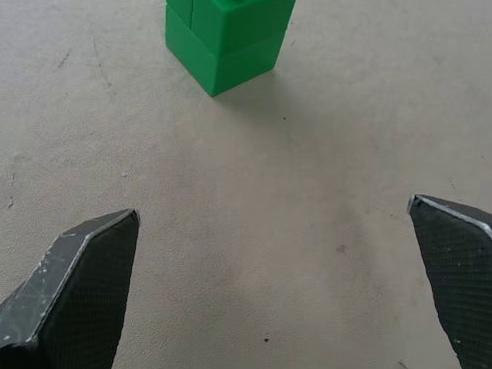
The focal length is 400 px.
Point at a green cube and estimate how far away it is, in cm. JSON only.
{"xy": [230, 19], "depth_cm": 13.0}
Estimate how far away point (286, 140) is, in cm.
15.9
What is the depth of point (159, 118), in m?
0.152
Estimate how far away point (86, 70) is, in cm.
15.6
